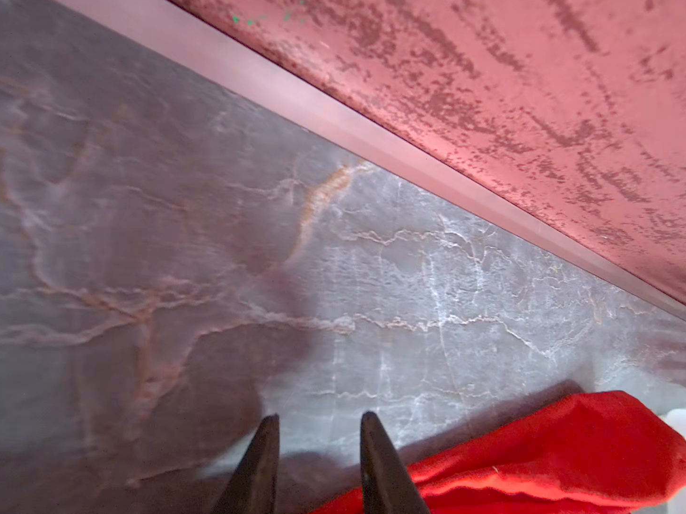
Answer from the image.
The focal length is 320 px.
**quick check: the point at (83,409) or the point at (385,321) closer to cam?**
The point at (83,409) is in front.

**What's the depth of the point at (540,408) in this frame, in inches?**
It's 7.9 in away.

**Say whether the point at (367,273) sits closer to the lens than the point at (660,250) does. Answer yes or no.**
yes

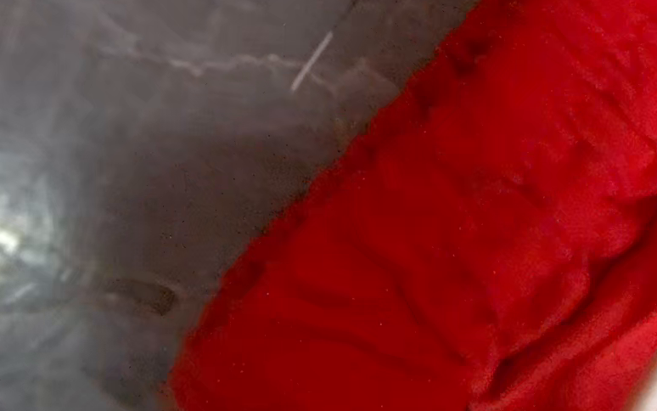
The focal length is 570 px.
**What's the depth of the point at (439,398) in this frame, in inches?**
It's 3.4 in away.

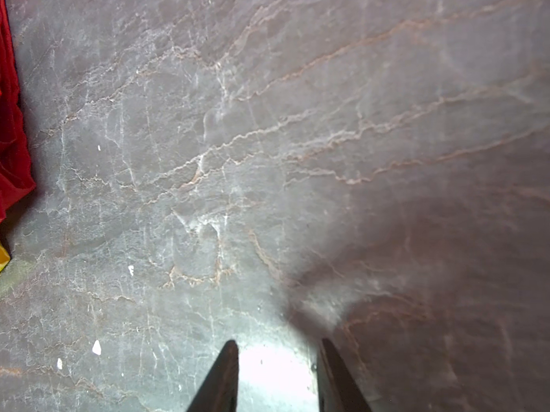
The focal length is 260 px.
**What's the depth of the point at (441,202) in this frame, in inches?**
It's 3.5 in away.

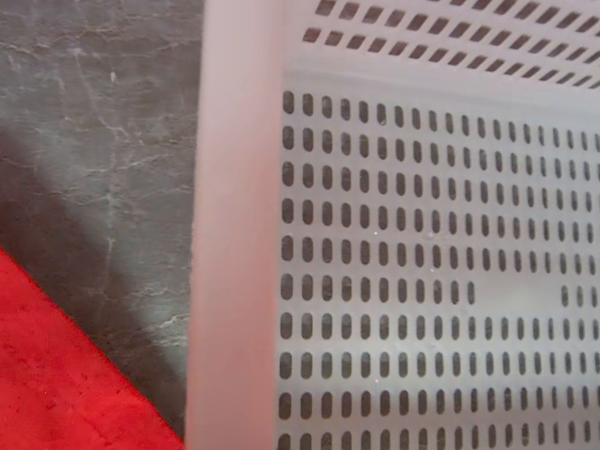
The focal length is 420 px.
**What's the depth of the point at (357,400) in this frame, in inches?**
It's 7.9 in away.

